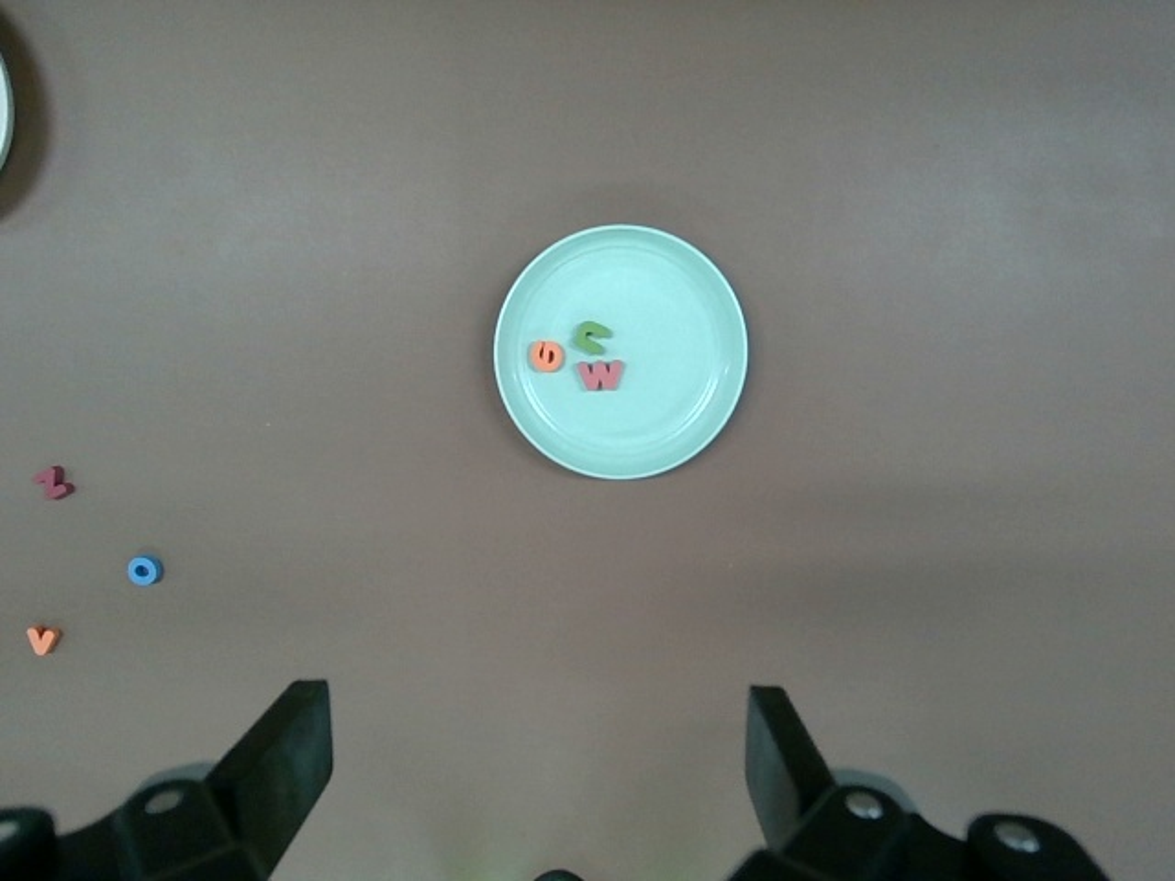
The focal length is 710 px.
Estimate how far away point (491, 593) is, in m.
0.615
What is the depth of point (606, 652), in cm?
62.4
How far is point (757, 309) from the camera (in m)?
0.575
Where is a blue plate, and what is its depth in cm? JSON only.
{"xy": [643, 283], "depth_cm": 56.7}
